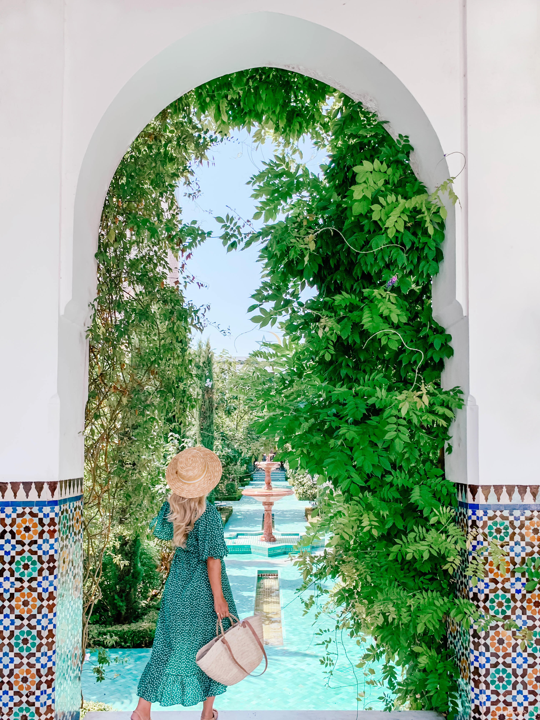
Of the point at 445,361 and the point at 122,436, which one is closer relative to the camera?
the point at 445,361

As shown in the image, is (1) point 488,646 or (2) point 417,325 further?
(2) point 417,325

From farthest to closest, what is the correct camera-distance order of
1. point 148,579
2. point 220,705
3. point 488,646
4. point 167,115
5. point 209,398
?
1. point 209,398
2. point 148,579
3. point 220,705
4. point 167,115
5. point 488,646

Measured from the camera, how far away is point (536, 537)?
2395mm

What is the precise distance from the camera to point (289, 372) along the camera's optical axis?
293cm

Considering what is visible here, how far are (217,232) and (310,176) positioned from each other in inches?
20.8

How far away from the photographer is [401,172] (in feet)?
8.97

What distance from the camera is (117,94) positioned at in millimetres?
2562

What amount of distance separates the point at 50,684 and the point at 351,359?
1900 millimetres

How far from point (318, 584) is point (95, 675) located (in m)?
3.80

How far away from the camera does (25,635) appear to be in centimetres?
232

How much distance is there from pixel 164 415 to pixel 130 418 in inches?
11.1

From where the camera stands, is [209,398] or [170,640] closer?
[170,640]

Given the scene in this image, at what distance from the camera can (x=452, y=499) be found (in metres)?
2.61

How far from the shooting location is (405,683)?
8.75ft

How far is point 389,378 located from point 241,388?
72 centimetres

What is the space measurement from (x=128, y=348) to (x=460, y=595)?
2120 millimetres

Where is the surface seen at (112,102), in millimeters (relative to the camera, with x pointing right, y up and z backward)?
(-676, 1103, -2568)

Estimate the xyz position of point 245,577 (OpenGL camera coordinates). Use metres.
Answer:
(-0.37, -3.27, -9.00)

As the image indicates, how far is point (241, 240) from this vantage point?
9.66ft

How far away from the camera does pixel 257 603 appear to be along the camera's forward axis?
775cm

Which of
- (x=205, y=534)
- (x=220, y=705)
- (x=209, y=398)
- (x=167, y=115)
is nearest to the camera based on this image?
(x=205, y=534)

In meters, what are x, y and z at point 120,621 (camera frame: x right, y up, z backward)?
(-1.62, -2.84, -6.48)
